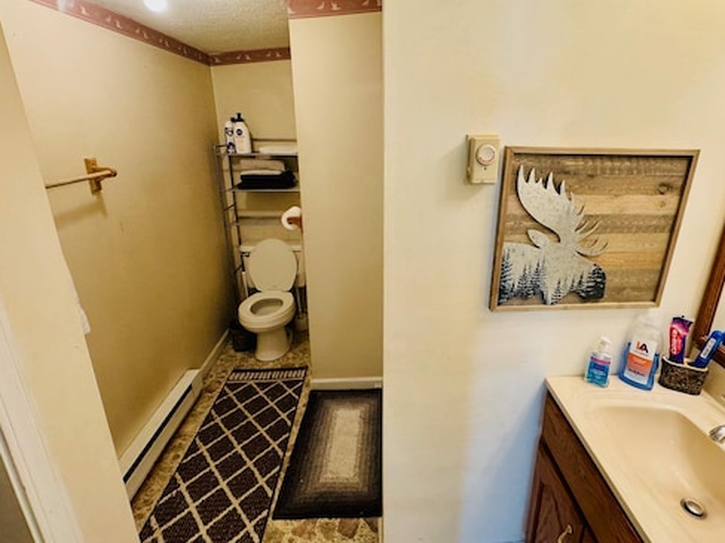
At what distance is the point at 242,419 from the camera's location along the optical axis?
2337 mm

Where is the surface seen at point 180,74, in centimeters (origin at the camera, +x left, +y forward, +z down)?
(113, 240, -127)

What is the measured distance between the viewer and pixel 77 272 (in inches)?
68.5

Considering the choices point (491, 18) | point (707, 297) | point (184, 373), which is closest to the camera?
point (491, 18)

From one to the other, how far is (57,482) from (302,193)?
5.10 feet

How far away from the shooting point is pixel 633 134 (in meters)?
0.89

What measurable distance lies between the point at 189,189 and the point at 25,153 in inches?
72.4

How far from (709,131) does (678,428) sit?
86cm

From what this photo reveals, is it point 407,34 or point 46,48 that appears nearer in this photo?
point 407,34

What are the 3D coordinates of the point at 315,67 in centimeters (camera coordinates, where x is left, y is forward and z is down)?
(23, 188, -108)

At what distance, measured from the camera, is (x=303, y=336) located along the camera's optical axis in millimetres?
3147

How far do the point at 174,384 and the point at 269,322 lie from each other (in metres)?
0.64

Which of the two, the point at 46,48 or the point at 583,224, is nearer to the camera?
the point at 583,224

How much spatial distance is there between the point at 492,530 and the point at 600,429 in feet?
2.46

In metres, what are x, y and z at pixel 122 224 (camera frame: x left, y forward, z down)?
(1.19, 2.01, -0.25)

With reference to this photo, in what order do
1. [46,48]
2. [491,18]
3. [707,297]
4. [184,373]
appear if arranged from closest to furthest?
[491,18], [707,297], [46,48], [184,373]

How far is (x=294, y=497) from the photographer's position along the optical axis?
72.5 inches

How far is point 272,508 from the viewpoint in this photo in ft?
5.92

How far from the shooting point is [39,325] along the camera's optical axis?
836mm

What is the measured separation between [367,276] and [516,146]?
4.80 feet

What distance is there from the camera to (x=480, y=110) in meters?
0.90

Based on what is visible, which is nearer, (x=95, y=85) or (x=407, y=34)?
(x=407, y=34)

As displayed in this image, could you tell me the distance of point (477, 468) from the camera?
132 cm
